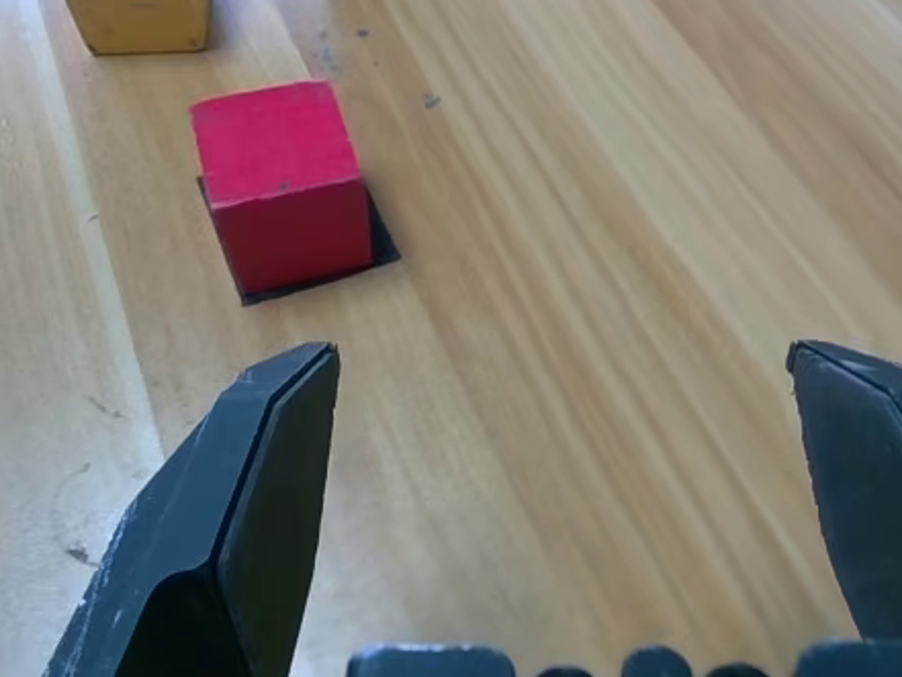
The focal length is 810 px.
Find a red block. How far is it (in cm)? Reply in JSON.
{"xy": [281, 181], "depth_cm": 21.0}
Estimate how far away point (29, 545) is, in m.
0.192
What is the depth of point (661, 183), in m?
0.271
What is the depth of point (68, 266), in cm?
23.5
